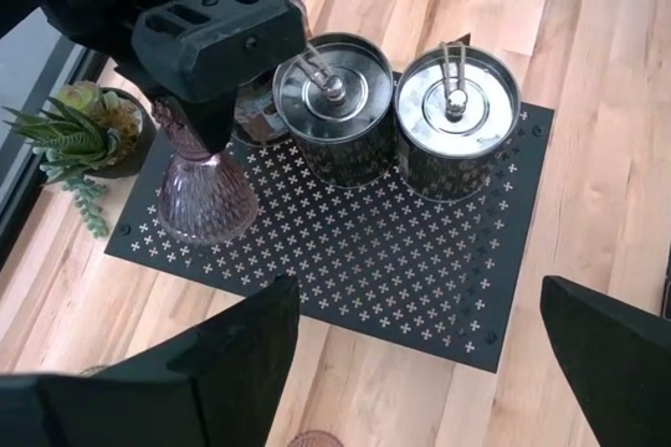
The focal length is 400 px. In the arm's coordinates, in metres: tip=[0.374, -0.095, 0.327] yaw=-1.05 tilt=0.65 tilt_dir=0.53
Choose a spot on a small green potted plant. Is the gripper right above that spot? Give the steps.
Small green potted plant: at (91, 135)
Spot straight below the gripper: (405, 331)
Offset right in the image ≈ -0.307 m
Offset up in the image ≈ 0.189 m
Image right, in the arm's axes = (cos(yaw), sin(yaw)) = (cos(-1.05), sin(-1.05)) = (0.498, -0.867)
Image up, in the arm's axes = (-sin(yaw), cos(yaw)) = (0.867, 0.498)
Move = offset right × image right + offset up × image up = -0.307 × (0.498, -0.867) + 0.189 × (0.867, 0.498) = (0.011, 0.360) m
Goal = tip + move = (0.374, -0.095) + (0.011, 0.360) = (0.385, 0.265) m
Length of the move = √(0.011² + 0.360²) = 0.360 m
Lined up (within 0.02 m)? 0.360 ≥ 0.02, so no
